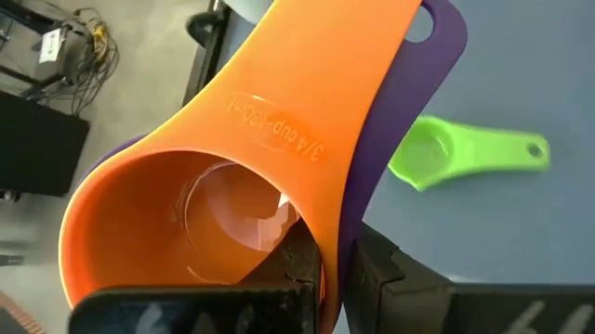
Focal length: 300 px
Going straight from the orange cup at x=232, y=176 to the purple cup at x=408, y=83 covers 0.07 m.
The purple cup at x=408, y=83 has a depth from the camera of 0.09 m.
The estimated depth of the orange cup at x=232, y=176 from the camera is 0.12 m.
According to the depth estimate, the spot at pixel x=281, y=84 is 0.09 m from the camera.
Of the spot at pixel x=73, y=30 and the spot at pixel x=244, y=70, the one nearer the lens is the spot at pixel x=244, y=70.
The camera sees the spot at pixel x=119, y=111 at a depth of 2.19 m.
